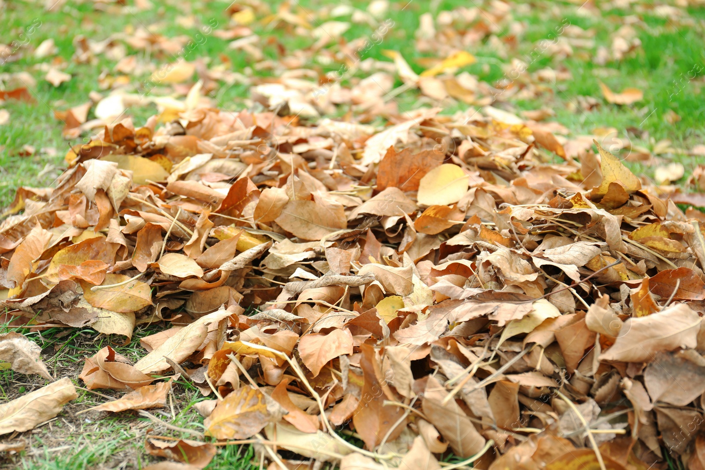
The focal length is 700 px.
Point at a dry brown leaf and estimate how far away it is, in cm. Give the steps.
Position in the image: (374, 406)
Edges: (367, 345), (379, 445)
Size in the image = √((379 − 367)² + (445 − 345)²) = 101 px
Actual size ≈ 9.0 cm
Depth = focal length × actual size ÷ size in the image = 700 × 9.0 ÷ 101 = 62.4 cm
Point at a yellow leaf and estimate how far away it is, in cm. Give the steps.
Position in the image: (139, 168)
Edges: (104, 156), (165, 177)
Size in the image = √((165 − 104)² + (177 − 156)²) = 65 px
Actual size ≈ 8.7 cm
Depth = focal length × actual size ÷ size in the image = 700 × 8.7 ÷ 65 = 93.7 cm
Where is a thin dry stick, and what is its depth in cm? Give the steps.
Position in the image: (319, 403)
Edges: (248, 341), (382, 459)
Size in the image = √((382 − 248)² + (459 − 341)²) = 179 px
Actual size ≈ 16.7 cm
Depth = focal length × actual size ÷ size in the image = 700 × 16.7 ÷ 179 = 65.3 cm
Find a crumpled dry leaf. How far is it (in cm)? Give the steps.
Position in the image: (139, 399)
Edges: (91, 408), (171, 389)
Size in the image = √((171 − 91)² + (408 − 389)²) = 82 px
Actual size ≈ 7.9 cm
Depth = focal length × actual size ÷ size in the image = 700 × 7.9 ÷ 82 = 67.4 cm
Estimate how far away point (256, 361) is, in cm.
69.8
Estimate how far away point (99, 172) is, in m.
0.850
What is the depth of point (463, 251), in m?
0.797
